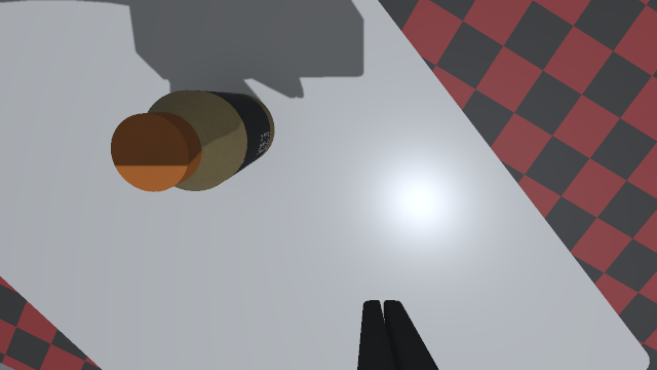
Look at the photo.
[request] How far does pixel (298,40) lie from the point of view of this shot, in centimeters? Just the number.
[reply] 24
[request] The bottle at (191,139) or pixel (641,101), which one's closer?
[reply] bottle at (191,139)
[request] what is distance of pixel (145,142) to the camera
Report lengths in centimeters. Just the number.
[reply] 14
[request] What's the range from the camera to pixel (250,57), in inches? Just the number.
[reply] 10
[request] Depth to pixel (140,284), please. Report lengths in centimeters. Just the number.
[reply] 29
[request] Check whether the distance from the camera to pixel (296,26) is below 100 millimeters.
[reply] nope
